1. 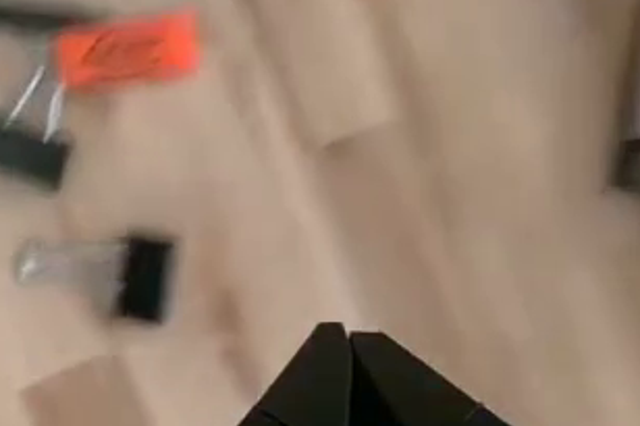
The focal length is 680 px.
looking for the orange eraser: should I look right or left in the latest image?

Left.

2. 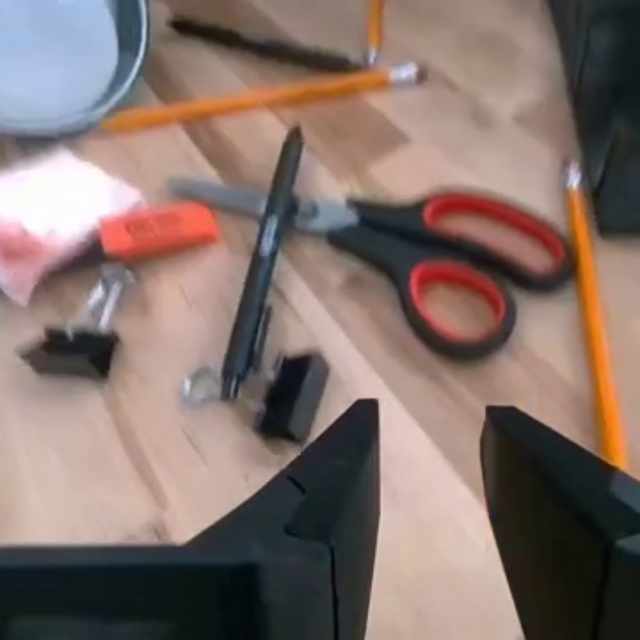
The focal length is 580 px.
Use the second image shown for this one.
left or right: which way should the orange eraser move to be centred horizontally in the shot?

Right.

